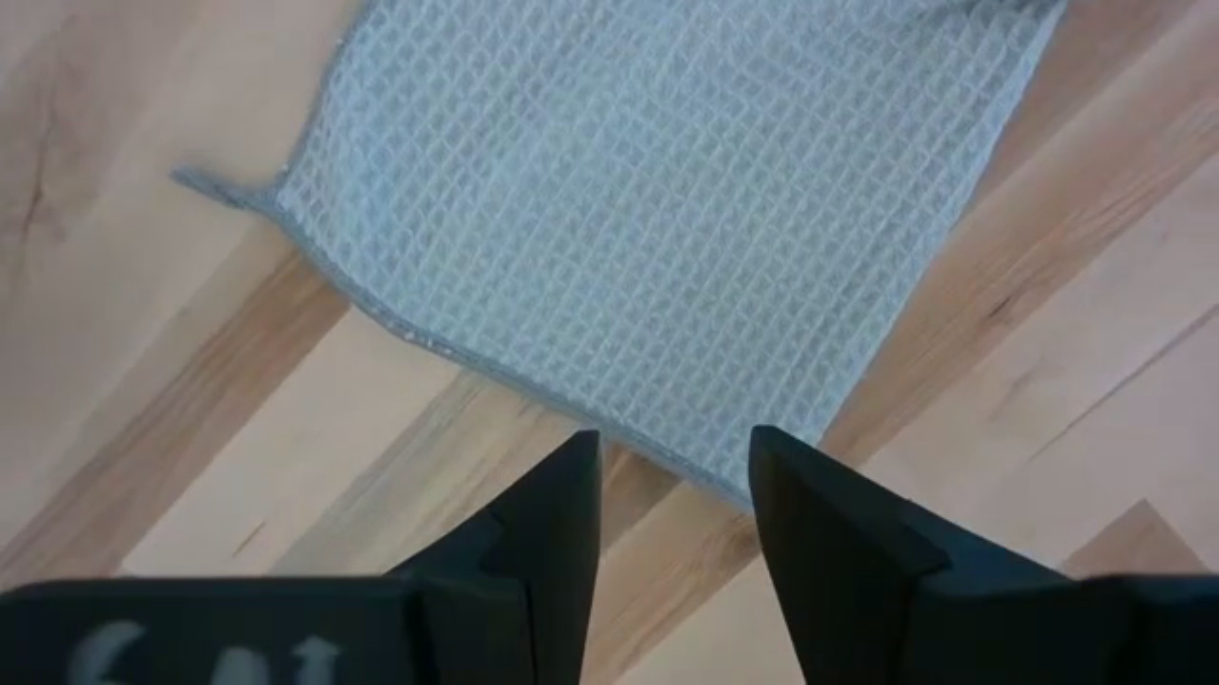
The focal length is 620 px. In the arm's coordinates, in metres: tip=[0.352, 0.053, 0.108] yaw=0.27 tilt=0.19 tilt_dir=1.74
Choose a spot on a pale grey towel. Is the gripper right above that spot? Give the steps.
Pale grey towel: pixel (623, 191)
Where the gripper would land: (638, 351)
Offset right in the image ≈ -0.005 m
Offset up in the image ≈ 0.055 m
Image right, in the arm's axes = (cos(yaw), sin(yaw)) = (cos(0.27), sin(0.27)) = (0.964, 0.267)
Image up, in the arm's axes = (-sin(yaw), cos(yaw)) = (-0.267, 0.964)
Move = offset right * image right + offset up * image up = -0.005 * (0.964, 0.267) + 0.055 * (-0.267, 0.964) = (-0.020, 0.052) m
Goal = tip + move = (0.352, 0.053) + (-0.020, 0.052) = (0.332, 0.105) m
Length of the move = sqrt((-0.020)^2 + 0.052^2) = 0.056 m
Lined up (within 0.02 m)? 0.056 >= 0.02, so no
